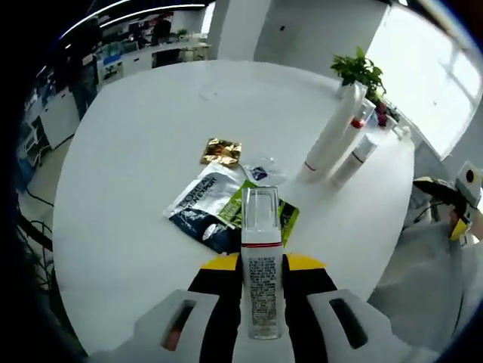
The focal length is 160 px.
**For the small gold packet at (223, 151) to have a smaller x coordinate than the green potted plant at (359, 68), which way must the x-axis increase across the image: left or right?**
right

**In a mirror-image copy of this photo, is the small gold packet at (223, 151) to the right or left of the green potted plant at (359, 68)?**
right

